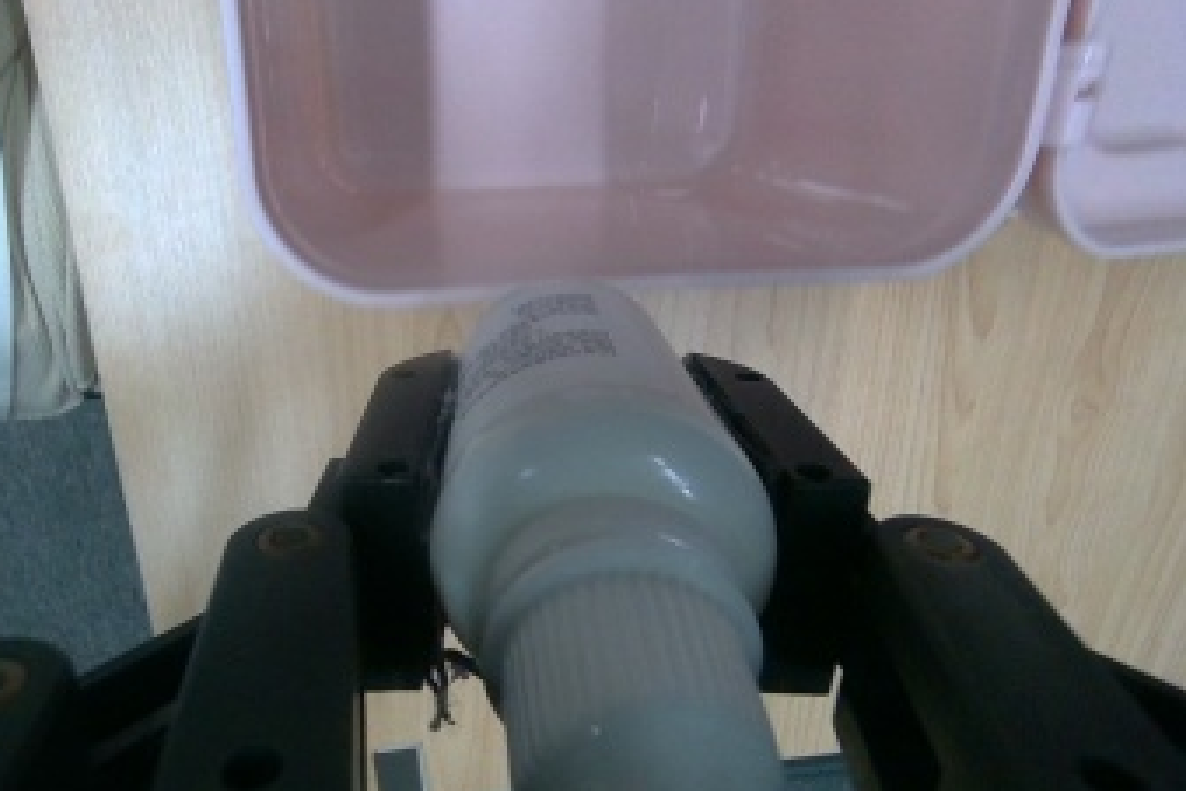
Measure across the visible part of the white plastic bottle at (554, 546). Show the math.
Actual span: about 3.2 cm
Edges: (431, 552), (771, 538)
Span in pixels = sqrt((771 - 431)^2 + (552 - 538)^2) = 340 px
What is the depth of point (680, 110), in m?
0.265
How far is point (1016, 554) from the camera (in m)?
0.365
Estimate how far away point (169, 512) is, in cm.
29.4
